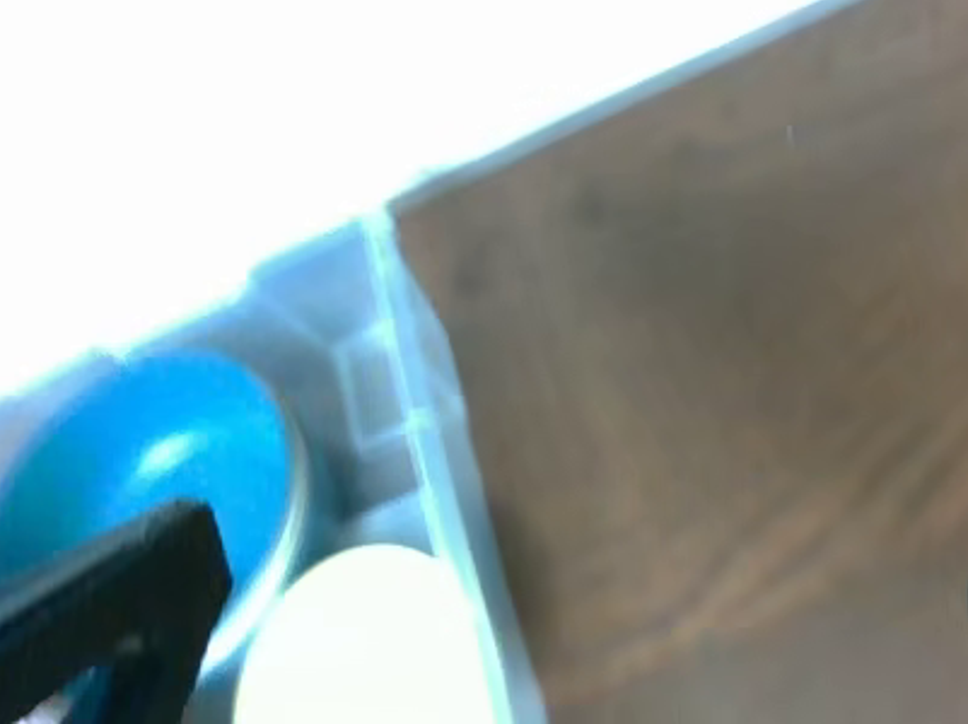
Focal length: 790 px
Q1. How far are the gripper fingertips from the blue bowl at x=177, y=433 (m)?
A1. 0.431

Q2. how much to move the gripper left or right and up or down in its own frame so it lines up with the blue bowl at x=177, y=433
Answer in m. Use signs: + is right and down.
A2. -0.239, 0.194

